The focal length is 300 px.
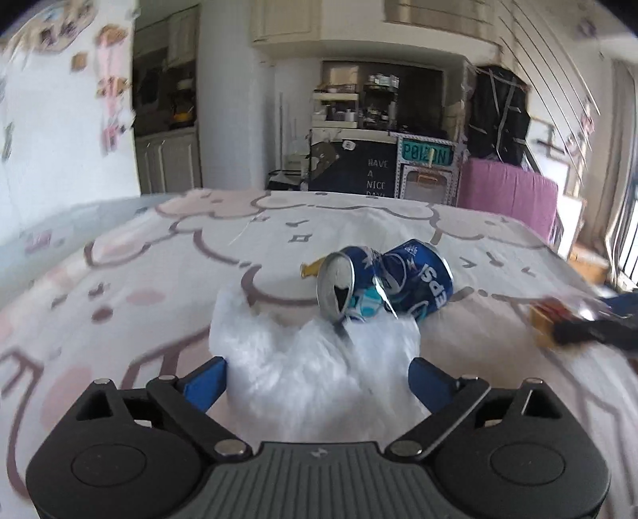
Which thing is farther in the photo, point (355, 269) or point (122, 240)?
point (122, 240)

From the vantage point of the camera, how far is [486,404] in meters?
0.078

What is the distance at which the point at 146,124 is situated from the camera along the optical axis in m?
2.411

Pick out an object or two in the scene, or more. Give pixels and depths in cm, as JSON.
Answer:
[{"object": "pink mattress", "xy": [507, 191], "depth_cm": 158.8}, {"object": "black chalkboard sign", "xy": [371, 171], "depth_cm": 198.2}]

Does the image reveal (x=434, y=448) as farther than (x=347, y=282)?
No

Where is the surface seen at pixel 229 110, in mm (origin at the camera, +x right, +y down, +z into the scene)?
(-692, -1344, 1862)

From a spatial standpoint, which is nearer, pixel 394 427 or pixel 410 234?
pixel 394 427

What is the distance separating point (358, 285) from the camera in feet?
0.671

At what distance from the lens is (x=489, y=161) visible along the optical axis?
1.578m

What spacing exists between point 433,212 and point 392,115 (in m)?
1.745

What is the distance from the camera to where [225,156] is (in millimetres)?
2061

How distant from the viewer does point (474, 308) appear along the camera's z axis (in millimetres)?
265

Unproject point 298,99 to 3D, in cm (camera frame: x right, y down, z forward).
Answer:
(-20.9, -160.6, 214.3)

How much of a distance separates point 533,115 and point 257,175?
2.136 metres

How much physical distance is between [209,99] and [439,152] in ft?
5.669

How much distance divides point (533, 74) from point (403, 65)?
1.030 metres

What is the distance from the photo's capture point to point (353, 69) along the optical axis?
1911 mm

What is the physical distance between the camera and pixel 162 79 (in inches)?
85.51
